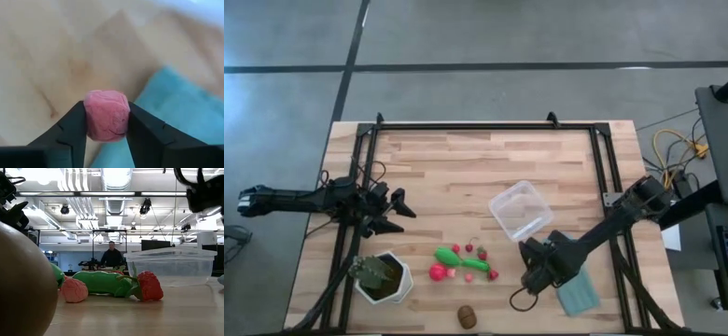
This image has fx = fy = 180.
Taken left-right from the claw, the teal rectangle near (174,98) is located 53 millimetres to the right.
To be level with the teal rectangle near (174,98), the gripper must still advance 25 millimetres.
